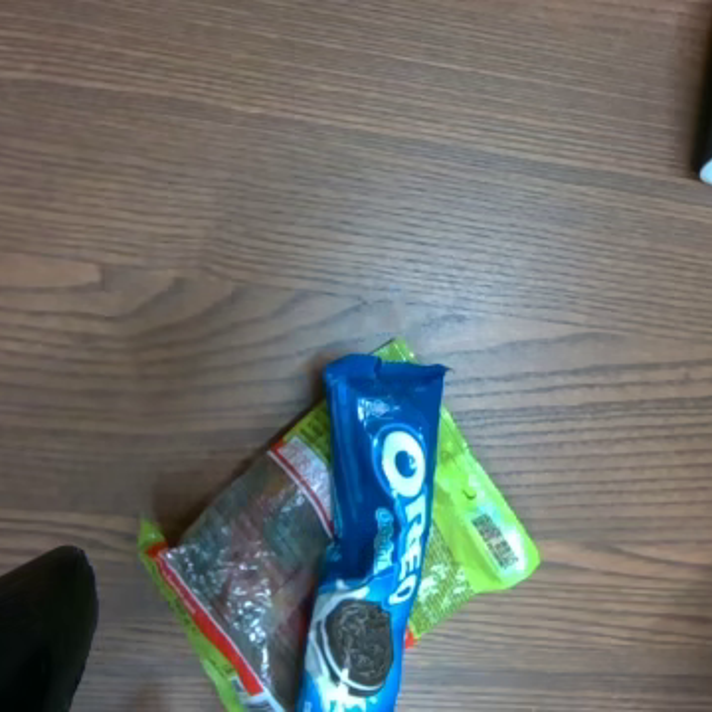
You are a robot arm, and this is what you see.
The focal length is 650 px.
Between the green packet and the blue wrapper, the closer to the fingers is the blue wrapper.
